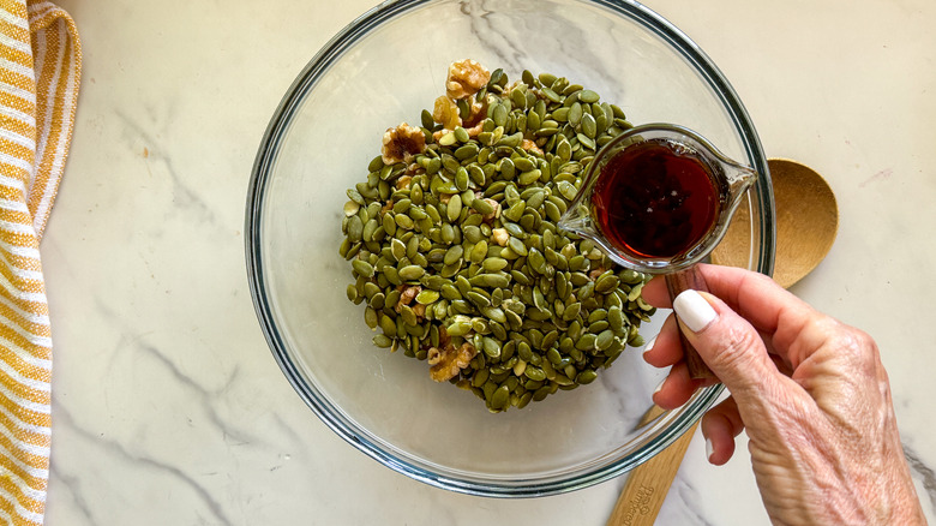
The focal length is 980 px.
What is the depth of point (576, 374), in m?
0.41
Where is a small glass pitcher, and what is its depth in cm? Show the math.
Position in the image: (705, 234)
Edges: (640, 126), (707, 376)
Apparent size = sqrt((707 - 640)^2 + (376 - 126)^2) = 259 px
Actual size ≈ 9.8 cm
Distance = focal length * actual size / apparent size = 980 * 9.8 / 259 = 37.1 cm
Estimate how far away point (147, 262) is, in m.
0.46
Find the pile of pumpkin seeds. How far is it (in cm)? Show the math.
Position in the image: (496, 245)
Edges: (491, 75), (505, 408)
Apparent size = sqrt((505 - 491)^2 + (408 - 75)^2) = 333 px
Actual size ≈ 13.8 cm
Distance = focal length * actual size / apparent size = 980 * 13.8 / 333 = 40.6 cm
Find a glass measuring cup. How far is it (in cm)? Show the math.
Position in the image: (659, 205)
Edges: (640, 126), (702, 376)
Apparent size = sqrt((702 - 640)^2 + (376 - 126)^2) = 258 px
Actual size ≈ 9.8 cm
Distance = focal length * actual size / apparent size = 980 * 9.8 / 258 = 37.2 cm
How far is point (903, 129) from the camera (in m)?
0.45
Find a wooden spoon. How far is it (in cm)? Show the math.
Position in the image: (792, 223)
Edges: (745, 267), (826, 183)
Apparent size = sqrt((826 - 745)^2 + (267 - 183)^2) = 117 px
Actual size ≈ 5.2 cm
Distance = focal length * actual size / apparent size = 980 * 5.2 / 117 = 43.6 cm
